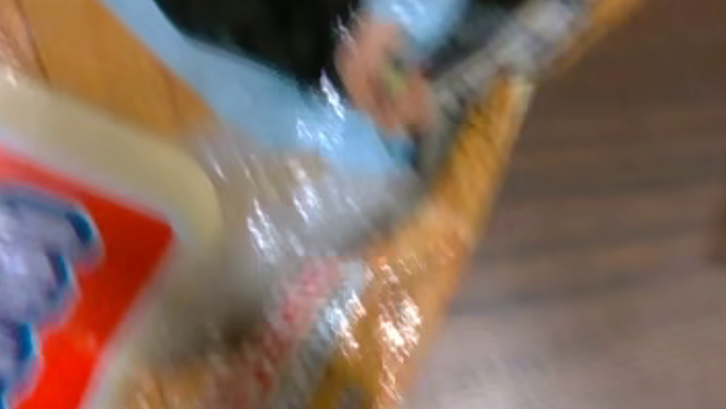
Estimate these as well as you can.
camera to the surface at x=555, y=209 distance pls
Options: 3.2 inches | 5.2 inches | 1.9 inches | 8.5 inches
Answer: 5.2 inches
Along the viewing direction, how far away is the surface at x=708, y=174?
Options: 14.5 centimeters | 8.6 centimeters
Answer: 14.5 centimeters
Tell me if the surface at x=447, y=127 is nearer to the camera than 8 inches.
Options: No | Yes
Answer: Yes
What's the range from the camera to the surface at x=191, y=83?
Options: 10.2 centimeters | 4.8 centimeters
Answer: 10.2 centimeters
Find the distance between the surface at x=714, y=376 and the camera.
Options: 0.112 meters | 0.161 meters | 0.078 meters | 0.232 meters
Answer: 0.161 meters
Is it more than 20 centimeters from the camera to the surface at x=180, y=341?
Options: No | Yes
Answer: No
